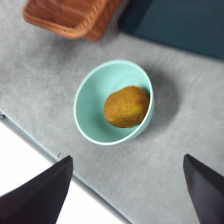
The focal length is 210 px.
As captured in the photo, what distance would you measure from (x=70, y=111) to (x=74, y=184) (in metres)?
0.125

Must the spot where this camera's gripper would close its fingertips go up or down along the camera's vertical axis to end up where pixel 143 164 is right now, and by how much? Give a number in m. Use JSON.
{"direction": "down", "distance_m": 0.046}

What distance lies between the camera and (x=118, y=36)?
1.259 ft

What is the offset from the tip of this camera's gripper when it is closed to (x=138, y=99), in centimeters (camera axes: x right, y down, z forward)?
(2.5, -4.6, 15.7)

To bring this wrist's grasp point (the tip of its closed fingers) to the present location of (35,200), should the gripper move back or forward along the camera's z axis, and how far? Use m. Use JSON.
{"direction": "back", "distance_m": 0.038}

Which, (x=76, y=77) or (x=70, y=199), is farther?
(x=76, y=77)

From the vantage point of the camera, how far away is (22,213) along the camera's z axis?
3.03 inches

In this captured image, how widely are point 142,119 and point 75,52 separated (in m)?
0.219

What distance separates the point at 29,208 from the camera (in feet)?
0.267

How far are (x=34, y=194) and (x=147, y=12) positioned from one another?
0.359m

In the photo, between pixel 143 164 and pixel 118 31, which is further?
pixel 118 31

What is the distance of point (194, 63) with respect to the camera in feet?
0.989

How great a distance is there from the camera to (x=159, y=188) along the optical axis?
10.92 inches

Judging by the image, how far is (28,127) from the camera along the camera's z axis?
425 mm

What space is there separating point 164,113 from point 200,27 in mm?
142

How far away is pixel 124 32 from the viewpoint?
37.6cm

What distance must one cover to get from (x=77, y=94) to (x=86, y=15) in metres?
0.197

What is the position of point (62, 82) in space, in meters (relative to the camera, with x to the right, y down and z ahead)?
(-0.095, -0.057, 0.417)

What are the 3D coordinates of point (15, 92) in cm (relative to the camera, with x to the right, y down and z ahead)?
(-20.7, -4.2, 47.3)

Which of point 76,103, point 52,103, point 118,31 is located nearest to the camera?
point 76,103

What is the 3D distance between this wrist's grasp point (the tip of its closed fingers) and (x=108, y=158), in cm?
20.9

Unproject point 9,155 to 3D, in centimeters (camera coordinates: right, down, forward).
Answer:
(-19.8, 8.4, 42.6)

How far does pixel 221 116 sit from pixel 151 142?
0.327 feet

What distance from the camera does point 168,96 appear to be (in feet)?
1.006

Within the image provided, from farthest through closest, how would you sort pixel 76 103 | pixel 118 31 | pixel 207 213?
pixel 118 31, pixel 76 103, pixel 207 213

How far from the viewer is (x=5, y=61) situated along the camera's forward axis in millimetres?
523

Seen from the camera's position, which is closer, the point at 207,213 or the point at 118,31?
the point at 207,213
